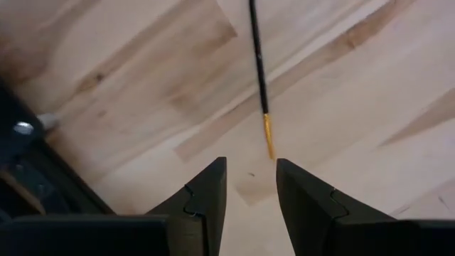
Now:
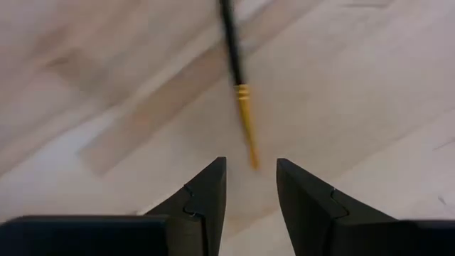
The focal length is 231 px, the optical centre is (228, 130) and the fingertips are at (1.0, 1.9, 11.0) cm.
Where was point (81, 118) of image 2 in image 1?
[179, 130]
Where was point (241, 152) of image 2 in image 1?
[263, 150]
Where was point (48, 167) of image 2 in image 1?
[155, 158]
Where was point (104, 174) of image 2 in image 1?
[186, 162]
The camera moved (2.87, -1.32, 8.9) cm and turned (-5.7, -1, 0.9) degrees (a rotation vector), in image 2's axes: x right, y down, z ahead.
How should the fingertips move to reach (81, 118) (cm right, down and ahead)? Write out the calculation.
Same point in image 1: (179, 130)
Lens distortion: small
Corrected for the turn = (179, 130) rotated by (5.7, 1, -0.9) degrees = (183, 108)
Shift in x = 183 - 81 = 102 px
Pixels from centre = 183 - 228 = -45 px
Depth = (focal length * move right - pixels from centre * move ahead) / shift = (231 * 2.87 - (-45) * 8.9) / 102 = (662.97 - (-400.5)) / 102 = 1063.47 / 102 = 10.4 cm
Right of the camera = (x - centre x) * depth / focal length = (81 - 228) * 10.4 / 231 = -6.6 cm
Down from the camera = (y - centre y) * depth / focal length = (118 - 130) * 10.4 / 231 = -0.5 cm
Offset = (right, down, depth) - fingertips = (-6.6, -0.5, 10.4) - (1.0, 1.9, 11.0) = (-7.6, -2.4, -0.6) cm
Between the fingers? no
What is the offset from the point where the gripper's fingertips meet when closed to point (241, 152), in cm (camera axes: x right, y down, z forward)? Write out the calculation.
Same point in image 1: (263, 150)
Lens distortion: small
Corrected for the turn = (263, 150) rotated by (5.7, 1, -0.9) degrees = (267, 126)
Shift in x = 267 - 241 = 26 px
Pixels from centre = 267 - 228 = 39 px
Depth = (focal length * move right - pixels from centre * move ahead) / shift = (231 * 2.87 - 39 * 8.9) / 26 = (662.97 - 347.1) / 26 = 315.87 / 26 = 12.1 cm
Right of the camera = (x - centre x) * depth / focal length = (241 - 228) * 12.1 / 231 = 0.7 cm
Down from the camera = (y - centre y) * depth / focal length = (152 - 130) * 12.1 / 231 = 1.2 cm
Offset = (right, down, depth) - fingertips = (0.7, 1.2, 12.1) - (1.0, 1.9, 11.0) = (-0.3, -0.7, 1.1) cm
Between the fingers? maybe
